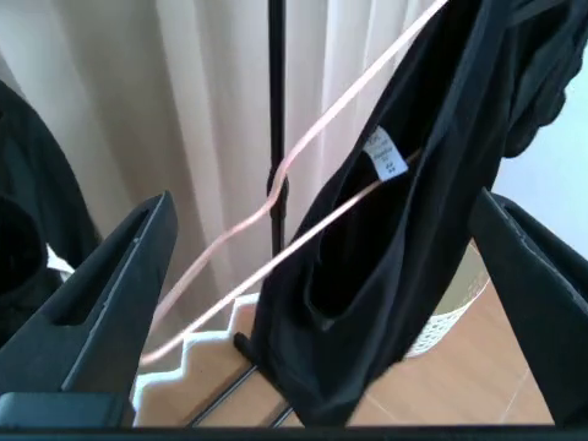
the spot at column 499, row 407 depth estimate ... 116.9 centimetres
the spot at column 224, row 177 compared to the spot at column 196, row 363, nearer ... the spot at column 224, row 177
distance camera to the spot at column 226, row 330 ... 131.2 centimetres
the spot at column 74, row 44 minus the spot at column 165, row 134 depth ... -18.3 centimetres
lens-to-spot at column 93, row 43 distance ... 54.9 centimetres
